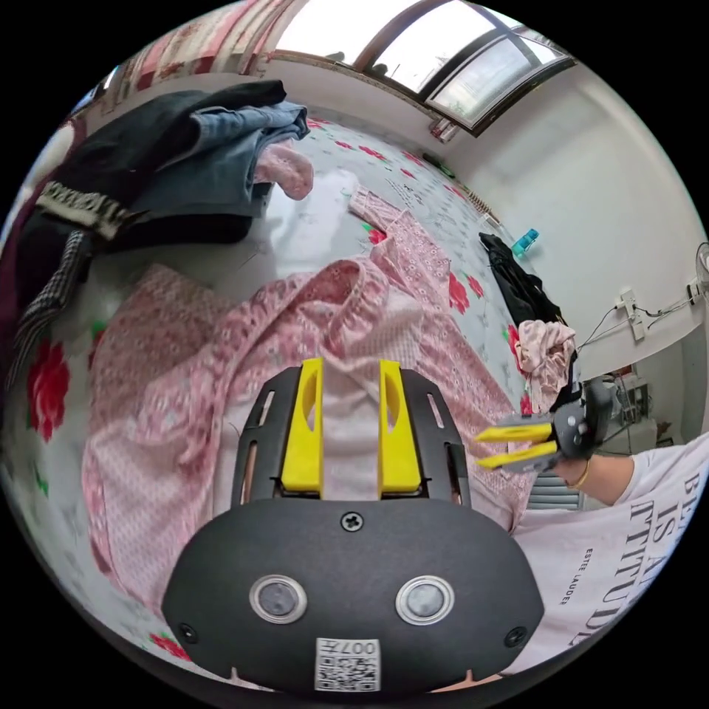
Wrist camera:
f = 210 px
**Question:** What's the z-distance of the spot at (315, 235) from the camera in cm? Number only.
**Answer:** 32.7

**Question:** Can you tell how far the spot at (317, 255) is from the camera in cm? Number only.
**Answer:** 31.2

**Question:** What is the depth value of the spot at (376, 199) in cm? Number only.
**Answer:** 47.7

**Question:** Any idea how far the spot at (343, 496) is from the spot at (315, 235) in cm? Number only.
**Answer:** 39.7

